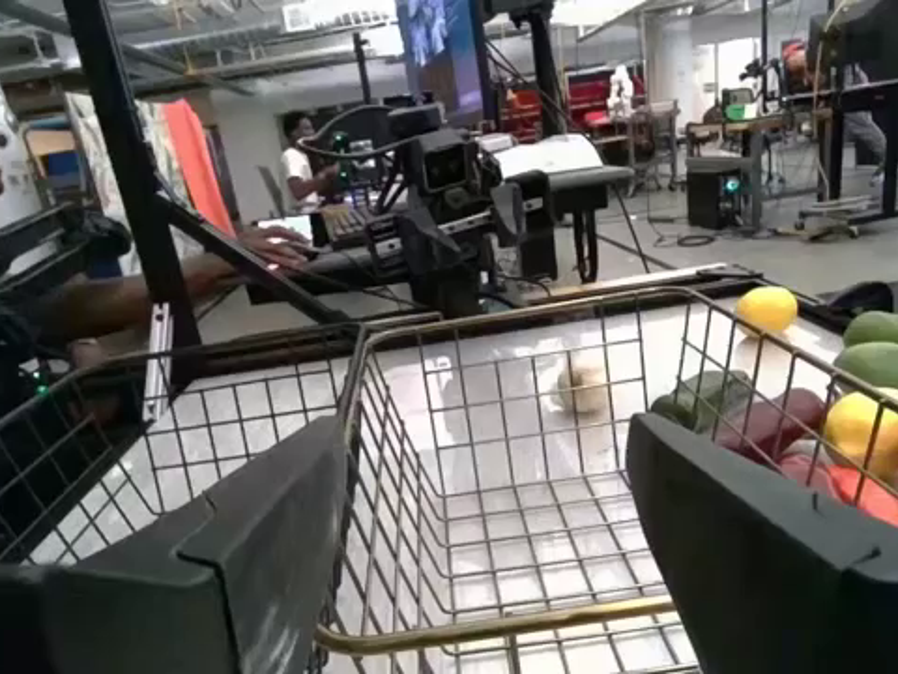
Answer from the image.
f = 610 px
From the camera's view, if a tape measure were pulled out from the gripper to reach the cucumber seen at (719, 392), which way would it extend, right or left?

right

Viewed in portrait after a clockwise quarter-turn, does the cucumber seen at (719, 392) lie toward the top or bottom?

bottom

Nudging the lemon seen at (854, 412) so it sits further from the image's vertical centre line means moving it which way, right or left?

right

